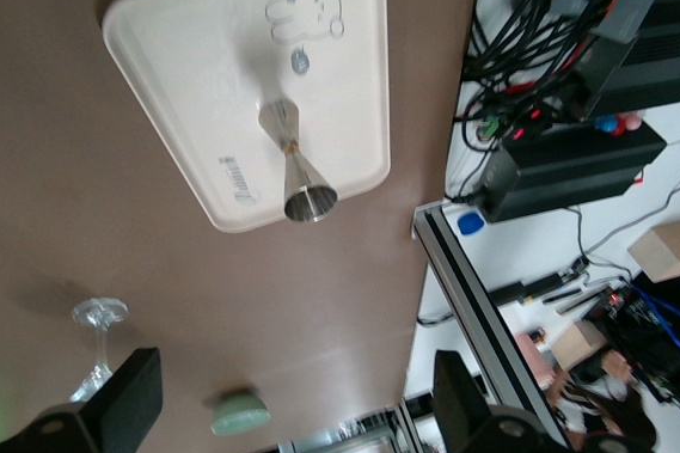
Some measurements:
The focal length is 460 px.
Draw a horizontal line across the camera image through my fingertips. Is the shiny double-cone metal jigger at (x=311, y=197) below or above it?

above

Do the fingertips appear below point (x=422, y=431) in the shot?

no

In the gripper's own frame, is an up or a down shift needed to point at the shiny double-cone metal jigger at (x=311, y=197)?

up

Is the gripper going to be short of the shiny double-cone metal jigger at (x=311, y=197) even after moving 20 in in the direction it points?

no

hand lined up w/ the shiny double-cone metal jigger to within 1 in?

no

